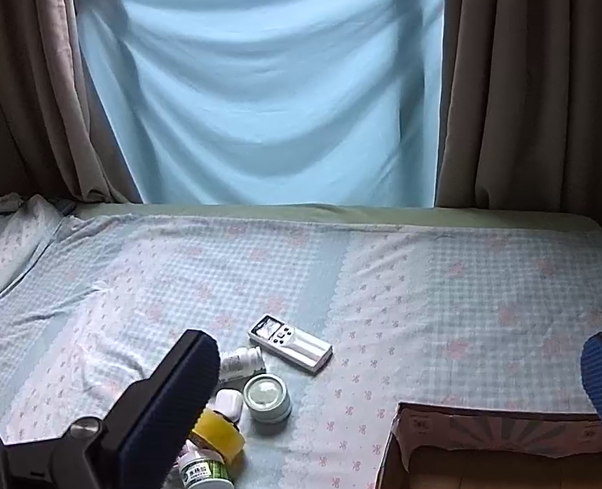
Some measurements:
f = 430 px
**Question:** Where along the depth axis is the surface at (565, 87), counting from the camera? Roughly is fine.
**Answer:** around 766 mm

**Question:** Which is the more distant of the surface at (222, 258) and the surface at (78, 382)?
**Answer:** the surface at (222, 258)

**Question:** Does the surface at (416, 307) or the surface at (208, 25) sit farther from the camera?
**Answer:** the surface at (208, 25)

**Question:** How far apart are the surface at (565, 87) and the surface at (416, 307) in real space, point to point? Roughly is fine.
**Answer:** around 587 mm

